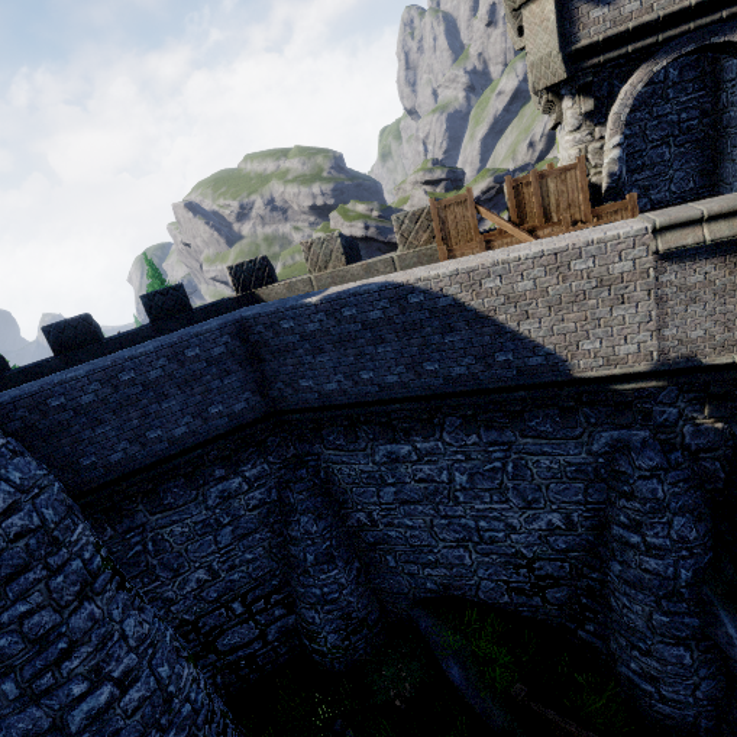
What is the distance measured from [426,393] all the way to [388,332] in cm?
158

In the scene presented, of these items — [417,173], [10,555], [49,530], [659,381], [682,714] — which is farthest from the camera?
[417,173]

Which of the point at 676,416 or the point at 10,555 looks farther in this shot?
the point at 676,416

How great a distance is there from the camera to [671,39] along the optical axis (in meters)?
10.5

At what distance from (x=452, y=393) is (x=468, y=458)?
204 cm

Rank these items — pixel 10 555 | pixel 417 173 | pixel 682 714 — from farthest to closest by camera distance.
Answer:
pixel 417 173, pixel 682 714, pixel 10 555

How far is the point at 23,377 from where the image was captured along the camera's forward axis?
12.4 metres

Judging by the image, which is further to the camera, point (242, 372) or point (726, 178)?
point (726, 178)

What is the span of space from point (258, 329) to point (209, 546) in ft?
20.2

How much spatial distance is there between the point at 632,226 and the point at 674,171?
892 cm

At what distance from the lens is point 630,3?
10323 millimetres

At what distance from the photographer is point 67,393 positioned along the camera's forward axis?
954cm

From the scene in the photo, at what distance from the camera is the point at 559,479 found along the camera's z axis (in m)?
10.8

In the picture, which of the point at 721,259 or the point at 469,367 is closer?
the point at 721,259

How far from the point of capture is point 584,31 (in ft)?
35.0

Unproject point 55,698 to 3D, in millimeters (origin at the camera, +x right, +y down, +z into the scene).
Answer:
(-5620, 5936, 7631)

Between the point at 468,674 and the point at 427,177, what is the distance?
72508 mm

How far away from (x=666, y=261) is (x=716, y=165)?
29.6ft

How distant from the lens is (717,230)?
7783 millimetres

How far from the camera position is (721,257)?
7976 mm

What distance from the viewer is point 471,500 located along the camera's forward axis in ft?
38.3

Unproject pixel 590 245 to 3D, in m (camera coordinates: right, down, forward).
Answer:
(3.75, -2.08, 8.37)

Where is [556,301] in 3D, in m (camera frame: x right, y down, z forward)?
(3.41, -1.20, 8.86)
